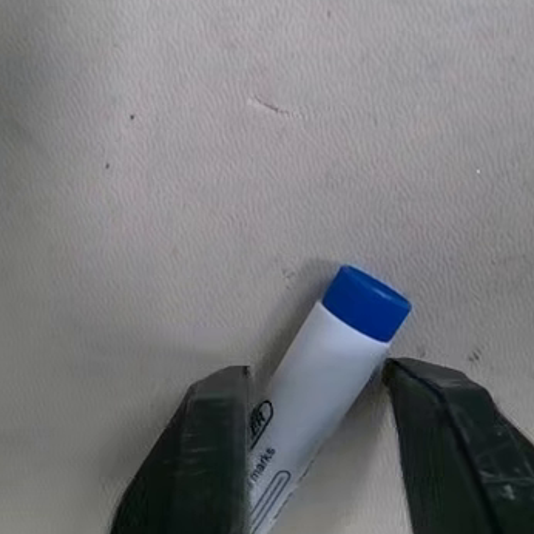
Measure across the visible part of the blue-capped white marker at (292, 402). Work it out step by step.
Physical size ≈ 1.3 cm
Opposite edges: (266, 386), (335, 428)
Size in pixels = √((335 - 266)² + (428 - 386)²) = 81 px
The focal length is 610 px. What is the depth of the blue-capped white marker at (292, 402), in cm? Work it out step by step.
Distance from the camera = focal length · physical size / size in pixels = 610 · 1.3 / 81 = 9.8 cm
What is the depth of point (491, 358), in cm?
10.7
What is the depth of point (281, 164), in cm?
10.0
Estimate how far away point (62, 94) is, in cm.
9.9
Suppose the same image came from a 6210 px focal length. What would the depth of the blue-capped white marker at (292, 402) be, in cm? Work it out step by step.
Distance from the camera = focal length · physical size / size in pixels = 6210 · 1.3 / 81 = 99.7 cm
